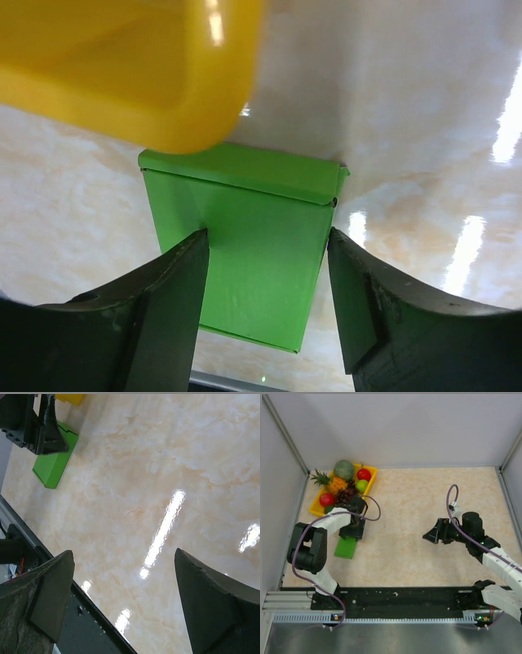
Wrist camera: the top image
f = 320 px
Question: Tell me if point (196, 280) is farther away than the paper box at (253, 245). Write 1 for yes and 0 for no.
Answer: 0

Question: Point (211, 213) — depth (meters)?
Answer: 0.141 meters

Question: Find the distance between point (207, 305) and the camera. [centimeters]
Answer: 18.6 centimeters

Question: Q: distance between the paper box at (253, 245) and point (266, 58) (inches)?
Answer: 3.1 inches

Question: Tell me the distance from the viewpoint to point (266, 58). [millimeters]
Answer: 119 millimeters

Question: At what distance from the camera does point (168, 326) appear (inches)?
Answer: 3.5 inches

